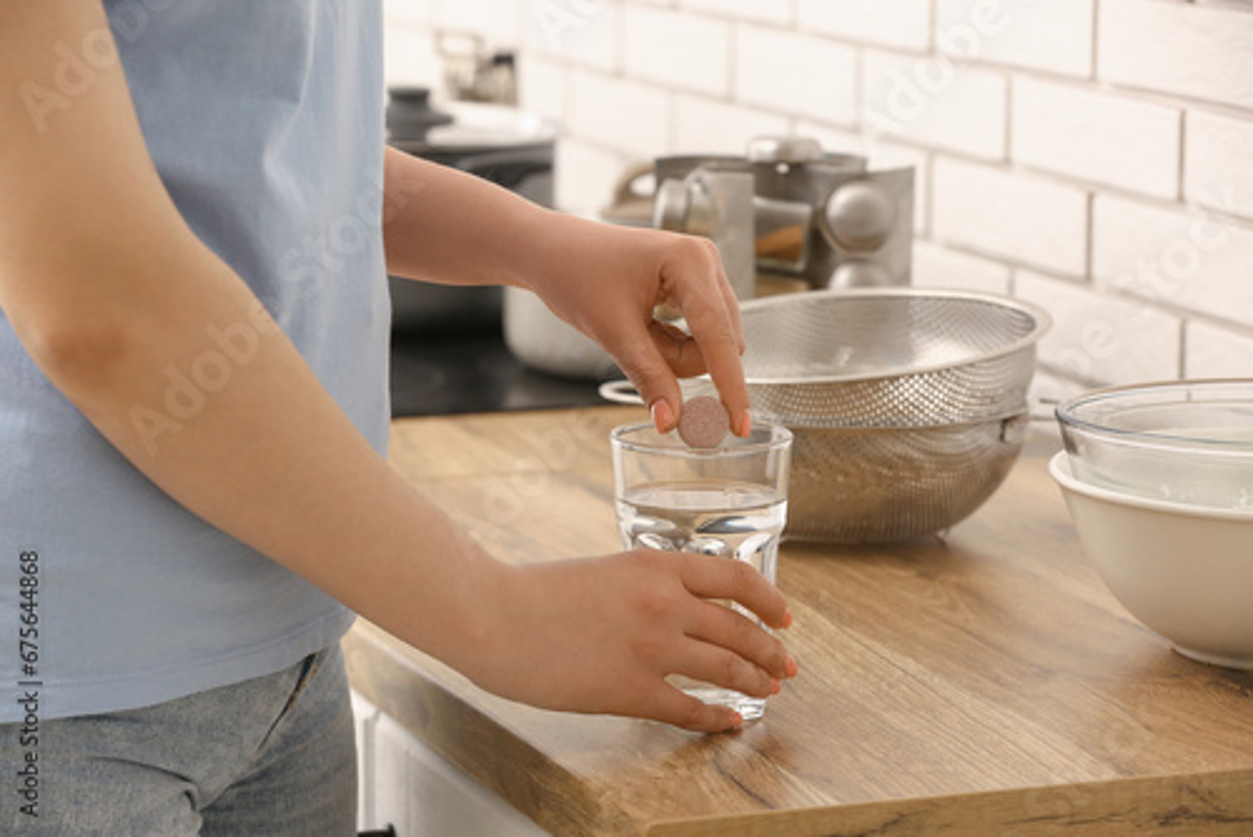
How far is the stainless steel colander seen at (x=890, y=404) away from the surface at (x=149, y=76)?
A) 0.49 m
B) 0.33 m
Answer: A
How far is the clear drinking glass seen at (x=705, y=509) away from the surface at (x=159, y=91)?
A) 0.21 m
B) 0.14 m
C) 0.33 m
Answer: C
How far is the surface at (x=206, y=585) away from the surface at (x=439, y=414)?
A) 0.46 m
B) 0.66 m
C) 0.95 m
D) 0.32 m
Answer: B
Can you tell how far the clear drinking glass is from the camera?
A) 0.78 m
B) 1.36 m
Answer: B
More than 3 m between the camera and the stainless steel colander seen at (x=890, y=404)?
A) Yes
B) No
Answer: B
Would you say the surface at (x=149, y=76) or the surface at (x=439, y=414) is farther from the camera?
A) the surface at (x=149, y=76)
B) the surface at (x=439, y=414)
Answer: B
How much distance separates the camera from the surface at (x=159, y=91)?
A) 0.24 m
B) 1.25 m
C) 0.41 m
D) 0.72 m
Answer: B
